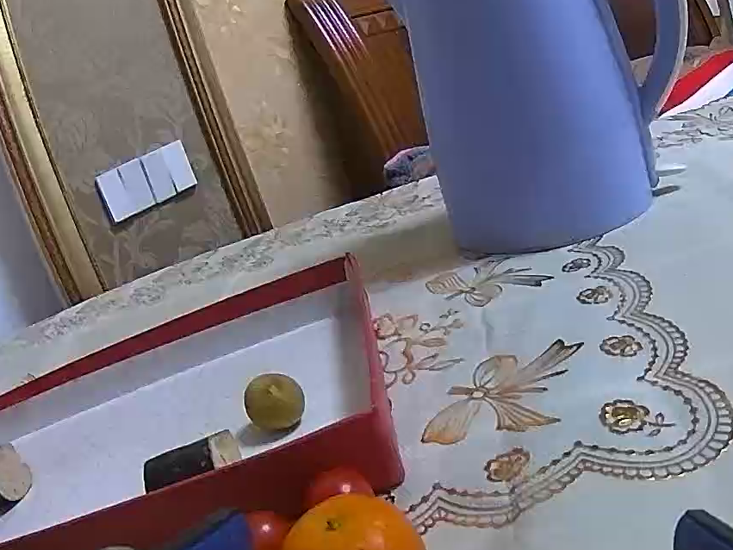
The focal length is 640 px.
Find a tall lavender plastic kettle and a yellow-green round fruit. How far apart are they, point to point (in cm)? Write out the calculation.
Tall lavender plastic kettle: pixel (535, 109), depth ≈ 38.0 cm
Yellow-green round fruit: pixel (272, 396), depth ≈ 28.3 cm
Offset in the image plane ≈ 21.7 cm
Depth offset = 38.0 - 28.3 = 9.7 cm
Distance = sqrt(offset in the image plane^2 + depth offset^2) = sqrt(21.7^2 + 9.7^2) = 23.8 cm
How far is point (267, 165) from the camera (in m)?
1.214
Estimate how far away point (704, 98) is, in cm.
140.5
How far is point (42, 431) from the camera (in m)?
0.383
